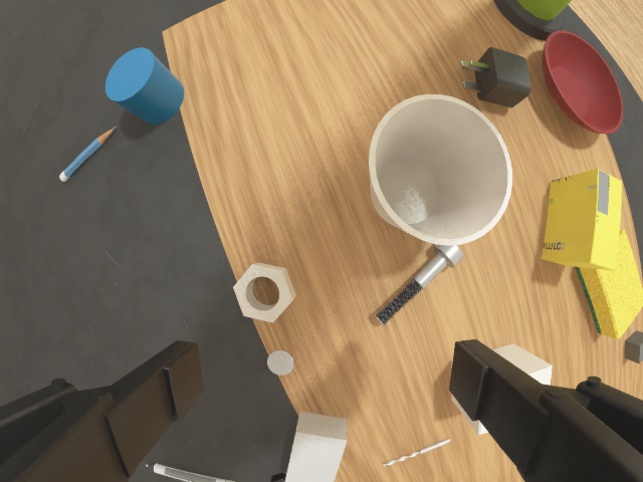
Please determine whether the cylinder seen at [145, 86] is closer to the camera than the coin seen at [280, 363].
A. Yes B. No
A. Yes
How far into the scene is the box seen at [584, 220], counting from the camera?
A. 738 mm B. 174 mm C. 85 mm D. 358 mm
B. 174 mm
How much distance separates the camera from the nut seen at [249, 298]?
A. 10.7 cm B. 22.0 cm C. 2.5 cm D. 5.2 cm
B. 22.0 cm
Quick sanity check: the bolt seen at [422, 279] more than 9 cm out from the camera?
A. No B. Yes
B. Yes
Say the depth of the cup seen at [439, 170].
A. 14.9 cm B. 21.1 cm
B. 21.1 cm
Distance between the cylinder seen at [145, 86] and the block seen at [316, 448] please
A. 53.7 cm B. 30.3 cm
B. 30.3 cm
